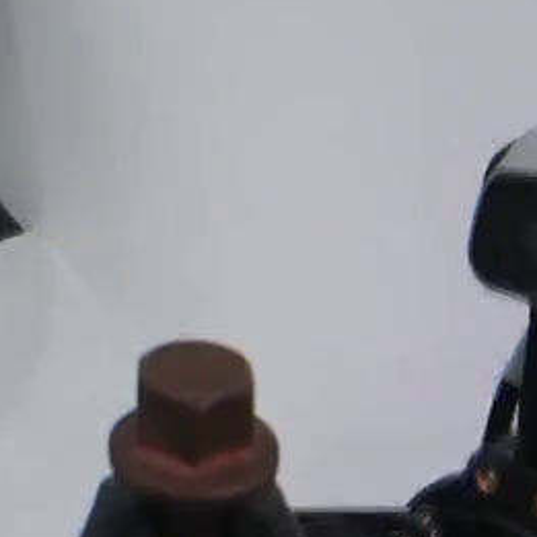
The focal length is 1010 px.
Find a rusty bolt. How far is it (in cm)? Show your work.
Pixel: (194, 418)
Opposite edges: (194, 342), (194, 496)
Apparent span = 496 − 342 = 154 px
Real span ≈ 1.6 cm
Distance from the camera = focal length × real span / apparent span = 1010 × 1.6 / 154 = 10.5 cm
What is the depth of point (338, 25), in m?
0.50
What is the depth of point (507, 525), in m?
0.19
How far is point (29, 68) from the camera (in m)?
0.60
